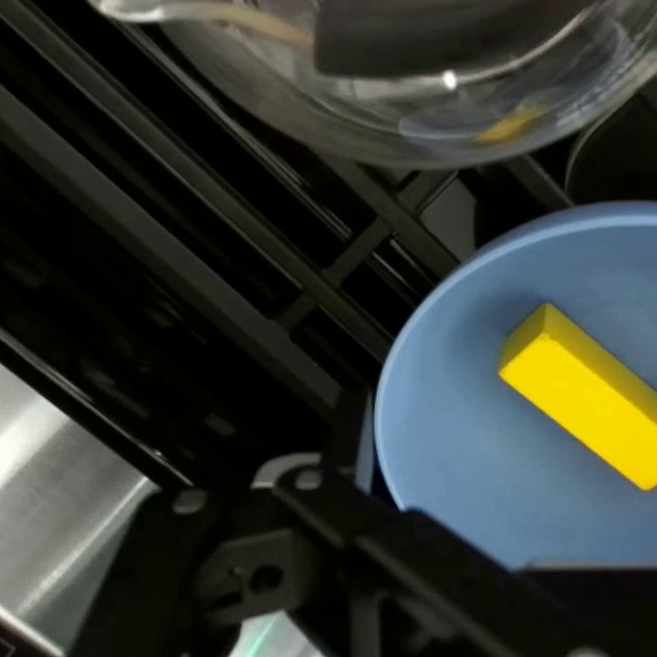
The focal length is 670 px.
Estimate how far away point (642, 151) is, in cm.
24.9
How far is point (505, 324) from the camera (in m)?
0.276
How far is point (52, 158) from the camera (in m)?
0.289
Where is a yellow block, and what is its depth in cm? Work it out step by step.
Location: (557, 366)
Endpoints: (571, 433), (626, 367)
Size in pixels = √((626 - 571)² + (433 - 367)²) = 86 px
Real size ≈ 3.5 cm
Depth = focal length × real size / size in pixels = 670 × 3.5 / 86 = 27.3 cm
